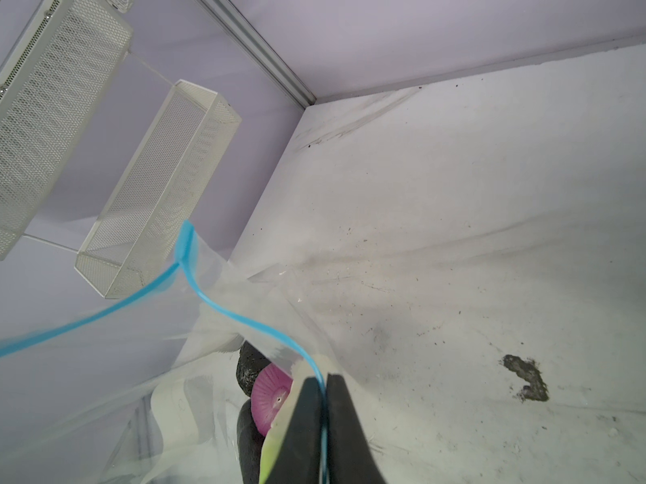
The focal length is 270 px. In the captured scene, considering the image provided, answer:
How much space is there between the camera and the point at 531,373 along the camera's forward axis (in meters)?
0.197

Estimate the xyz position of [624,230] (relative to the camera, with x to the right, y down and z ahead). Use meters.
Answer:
(0.210, -0.008, 0.190)

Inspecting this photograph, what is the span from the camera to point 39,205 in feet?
1.166

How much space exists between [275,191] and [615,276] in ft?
1.627

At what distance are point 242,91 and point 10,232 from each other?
0.431 metres

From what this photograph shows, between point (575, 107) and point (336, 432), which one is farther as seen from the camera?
point (575, 107)

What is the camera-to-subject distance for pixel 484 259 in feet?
0.803

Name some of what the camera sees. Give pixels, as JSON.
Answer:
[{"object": "zipper", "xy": [232, 315]}]

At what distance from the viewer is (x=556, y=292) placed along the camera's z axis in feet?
0.666

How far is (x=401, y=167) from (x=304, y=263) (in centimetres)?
18.9

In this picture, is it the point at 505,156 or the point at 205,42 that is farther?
the point at 205,42

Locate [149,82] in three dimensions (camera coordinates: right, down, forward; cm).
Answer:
(-30.3, -26.2, 46.4)

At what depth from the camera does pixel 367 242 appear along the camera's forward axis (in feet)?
1.131

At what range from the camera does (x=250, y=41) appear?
533 mm

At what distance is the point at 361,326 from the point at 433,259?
0.103m

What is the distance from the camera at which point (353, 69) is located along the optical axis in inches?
18.85

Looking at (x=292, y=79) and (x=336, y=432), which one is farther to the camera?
(x=292, y=79)

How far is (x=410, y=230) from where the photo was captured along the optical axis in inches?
12.09
